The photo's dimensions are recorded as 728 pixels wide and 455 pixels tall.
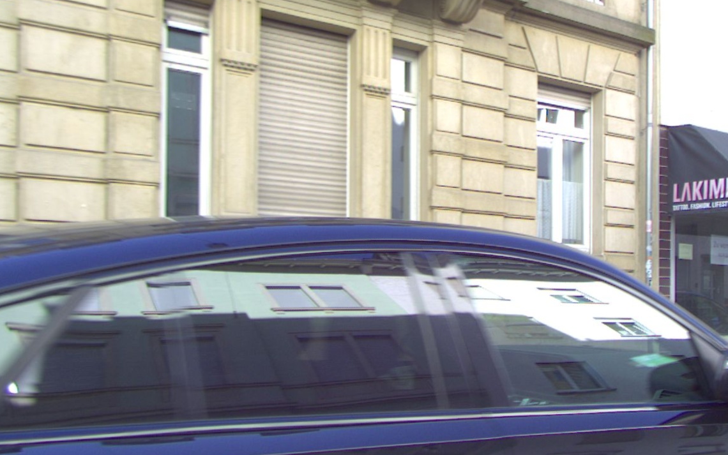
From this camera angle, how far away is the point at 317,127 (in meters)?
6.52

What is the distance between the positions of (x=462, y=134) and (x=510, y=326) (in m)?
5.58

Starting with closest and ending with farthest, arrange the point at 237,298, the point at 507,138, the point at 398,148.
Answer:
the point at 237,298 → the point at 507,138 → the point at 398,148

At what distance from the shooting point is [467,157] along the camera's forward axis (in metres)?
7.02

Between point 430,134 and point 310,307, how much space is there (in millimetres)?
5579

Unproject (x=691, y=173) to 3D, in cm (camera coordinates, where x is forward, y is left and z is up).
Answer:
(822, -439, 70)

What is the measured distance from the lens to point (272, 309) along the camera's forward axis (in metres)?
1.43

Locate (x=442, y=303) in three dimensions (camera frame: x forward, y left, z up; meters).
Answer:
(1.52, -0.19, -0.18)

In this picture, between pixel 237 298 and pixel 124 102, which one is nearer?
pixel 237 298

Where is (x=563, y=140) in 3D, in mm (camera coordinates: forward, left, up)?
(8814, -2818, 1171)

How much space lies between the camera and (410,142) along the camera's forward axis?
705 centimetres

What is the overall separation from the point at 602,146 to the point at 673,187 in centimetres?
129

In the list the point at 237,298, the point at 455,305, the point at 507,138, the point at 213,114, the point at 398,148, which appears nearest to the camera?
the point at 237,298

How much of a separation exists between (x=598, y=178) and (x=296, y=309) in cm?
741

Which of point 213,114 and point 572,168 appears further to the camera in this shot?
point 572,168

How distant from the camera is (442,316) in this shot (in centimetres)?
155

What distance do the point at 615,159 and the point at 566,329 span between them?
7156 millimetres

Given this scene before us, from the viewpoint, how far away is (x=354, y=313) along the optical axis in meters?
1.43

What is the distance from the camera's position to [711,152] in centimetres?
794

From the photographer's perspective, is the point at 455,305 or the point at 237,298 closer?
the point at 237,298

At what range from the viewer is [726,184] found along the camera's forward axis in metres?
7.78

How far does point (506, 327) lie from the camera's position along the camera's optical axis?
1532 mm

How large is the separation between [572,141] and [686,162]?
154 cm
